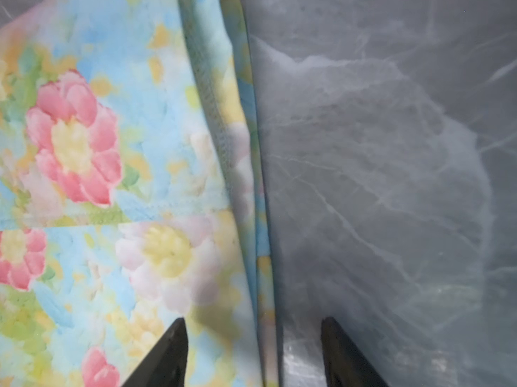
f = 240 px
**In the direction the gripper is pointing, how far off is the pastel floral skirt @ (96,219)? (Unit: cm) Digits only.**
2.9

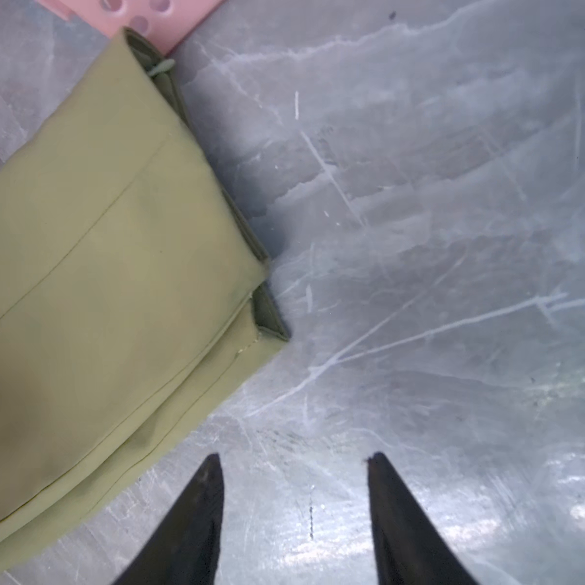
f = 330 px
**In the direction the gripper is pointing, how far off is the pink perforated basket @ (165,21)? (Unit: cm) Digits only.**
13.7

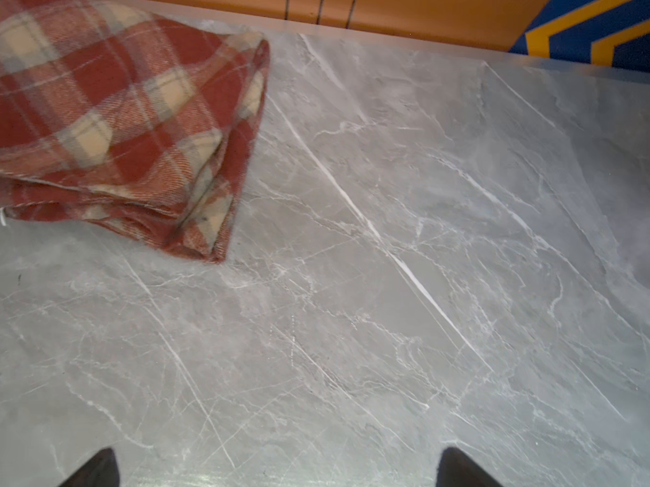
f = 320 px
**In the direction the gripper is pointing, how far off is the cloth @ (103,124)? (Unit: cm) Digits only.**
24.4

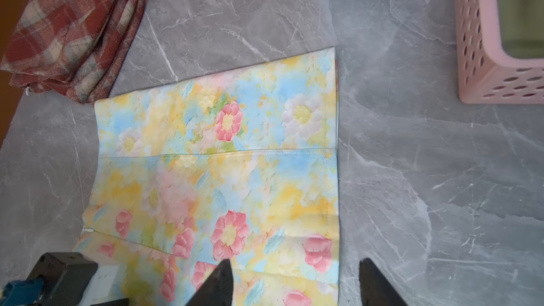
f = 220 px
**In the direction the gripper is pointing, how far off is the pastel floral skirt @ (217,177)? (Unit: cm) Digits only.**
17.4

